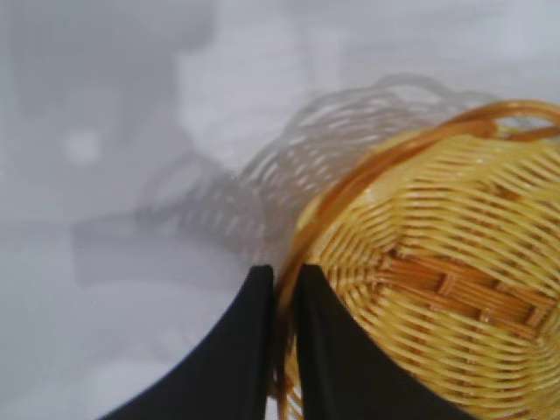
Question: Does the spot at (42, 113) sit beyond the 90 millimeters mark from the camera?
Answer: yes

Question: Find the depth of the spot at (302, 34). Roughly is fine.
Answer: Depth: 139 millimeters.

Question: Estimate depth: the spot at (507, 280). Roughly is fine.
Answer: 160 millimeters.

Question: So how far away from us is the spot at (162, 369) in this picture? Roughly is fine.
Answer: 159 millimeters from the camera.

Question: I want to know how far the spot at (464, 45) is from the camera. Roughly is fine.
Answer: Depth: 153 millimeters.

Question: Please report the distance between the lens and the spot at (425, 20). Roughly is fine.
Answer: 147 millimeters from the camera.

